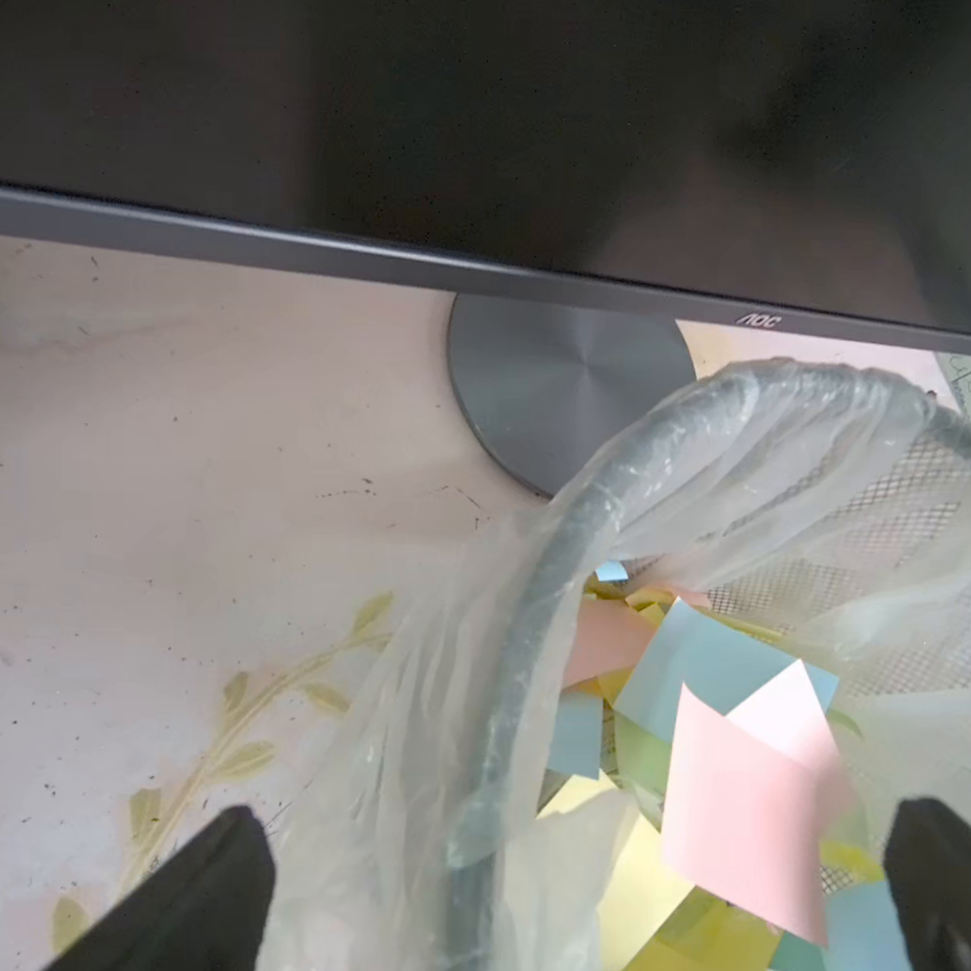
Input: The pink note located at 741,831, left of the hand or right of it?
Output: right
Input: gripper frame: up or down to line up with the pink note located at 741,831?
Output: down
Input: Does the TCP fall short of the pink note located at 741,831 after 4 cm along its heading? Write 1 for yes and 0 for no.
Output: 1
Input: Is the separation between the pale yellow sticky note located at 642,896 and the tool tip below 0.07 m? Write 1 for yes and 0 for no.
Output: 0
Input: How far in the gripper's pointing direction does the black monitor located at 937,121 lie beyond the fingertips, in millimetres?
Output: about 181 mm
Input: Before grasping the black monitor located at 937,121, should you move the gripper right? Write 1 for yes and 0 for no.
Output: 1
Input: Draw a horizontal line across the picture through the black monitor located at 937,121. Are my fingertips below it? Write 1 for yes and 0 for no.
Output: 1
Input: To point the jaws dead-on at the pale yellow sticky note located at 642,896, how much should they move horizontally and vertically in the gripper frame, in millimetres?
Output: right 19 mm, down 124 mm
